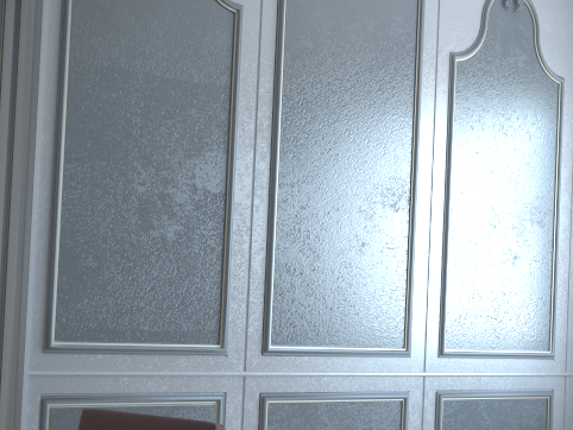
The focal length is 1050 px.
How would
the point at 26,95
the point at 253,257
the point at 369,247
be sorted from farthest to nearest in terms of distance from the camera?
the point at 369,247, the point at 253,257, the point at 26,95

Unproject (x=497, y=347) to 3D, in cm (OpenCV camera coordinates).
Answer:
(102, 65, 529)

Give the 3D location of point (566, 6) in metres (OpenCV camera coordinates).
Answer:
(1.42, -1.07, 5.68)

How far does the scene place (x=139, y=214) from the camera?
4.06 m

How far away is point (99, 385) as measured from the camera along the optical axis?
3.92 m

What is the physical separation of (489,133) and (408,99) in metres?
0.55

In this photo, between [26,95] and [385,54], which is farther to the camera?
[385,54]

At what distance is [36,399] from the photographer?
3757mm

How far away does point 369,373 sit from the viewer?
475 centimetres

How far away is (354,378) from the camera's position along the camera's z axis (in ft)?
15.4

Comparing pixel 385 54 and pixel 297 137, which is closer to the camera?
pixel 297 137

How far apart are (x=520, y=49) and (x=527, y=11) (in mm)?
204

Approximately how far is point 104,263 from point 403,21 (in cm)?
191

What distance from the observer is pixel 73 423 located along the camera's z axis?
385 cm

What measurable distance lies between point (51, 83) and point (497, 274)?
2507 millimetres

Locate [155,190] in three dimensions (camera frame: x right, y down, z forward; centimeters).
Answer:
(-51, -10, 411)

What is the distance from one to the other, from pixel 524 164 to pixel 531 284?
1.97 ft

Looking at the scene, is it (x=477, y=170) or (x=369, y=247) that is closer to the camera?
(x=369, y=247)

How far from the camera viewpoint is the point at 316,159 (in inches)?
182

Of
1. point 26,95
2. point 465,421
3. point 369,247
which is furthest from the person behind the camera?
point 465,421

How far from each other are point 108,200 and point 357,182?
126cm

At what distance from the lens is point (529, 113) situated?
5.48 metres

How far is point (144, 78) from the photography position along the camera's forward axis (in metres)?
4.10
